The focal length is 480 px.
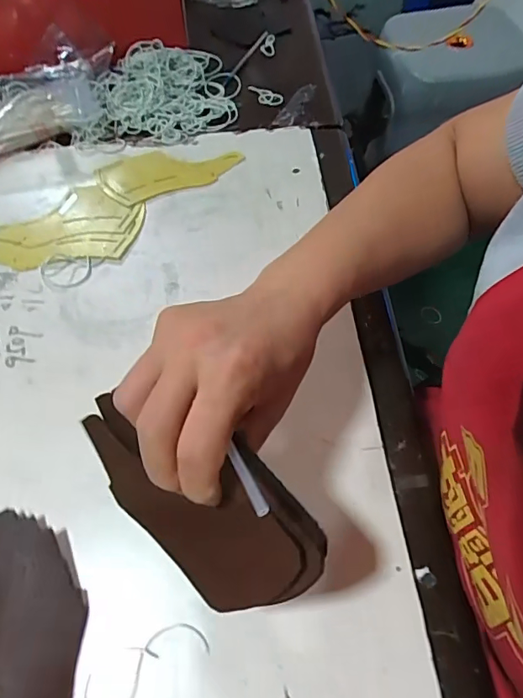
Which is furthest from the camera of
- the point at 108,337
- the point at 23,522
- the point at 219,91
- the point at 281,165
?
the point at 219,91

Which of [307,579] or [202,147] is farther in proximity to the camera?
[202,147]

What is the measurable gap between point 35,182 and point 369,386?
39.6 centimetres

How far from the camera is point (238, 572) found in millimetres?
235

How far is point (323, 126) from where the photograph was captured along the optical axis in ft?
1.746

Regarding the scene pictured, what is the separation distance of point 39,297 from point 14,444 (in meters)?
0.137

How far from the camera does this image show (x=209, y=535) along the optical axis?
24.2cm

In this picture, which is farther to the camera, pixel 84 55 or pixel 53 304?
pixel 84 55

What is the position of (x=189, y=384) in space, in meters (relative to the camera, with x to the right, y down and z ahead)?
(-0.033, 0.016, 0.220)

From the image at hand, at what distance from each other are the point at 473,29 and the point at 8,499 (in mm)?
1232

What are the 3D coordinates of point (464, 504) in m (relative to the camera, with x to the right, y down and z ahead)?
(0.124, 0.094, 0.291)

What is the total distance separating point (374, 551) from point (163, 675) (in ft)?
0.480

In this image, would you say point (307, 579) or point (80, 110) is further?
point (80, 110)

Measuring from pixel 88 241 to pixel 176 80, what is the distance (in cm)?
25.5

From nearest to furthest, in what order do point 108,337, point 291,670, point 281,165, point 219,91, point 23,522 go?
point 291,670
point 23,522
point 108,337
point 281,165
point 219,91

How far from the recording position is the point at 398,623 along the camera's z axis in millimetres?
290

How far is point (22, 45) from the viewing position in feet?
1.998

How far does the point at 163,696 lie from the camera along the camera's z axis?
274mm

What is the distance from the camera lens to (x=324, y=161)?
1.671ft

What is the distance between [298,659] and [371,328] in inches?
9.65

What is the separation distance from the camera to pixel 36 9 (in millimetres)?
552

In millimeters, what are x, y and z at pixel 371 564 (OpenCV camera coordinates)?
(70, 137, 304)

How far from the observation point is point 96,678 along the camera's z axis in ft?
0.917
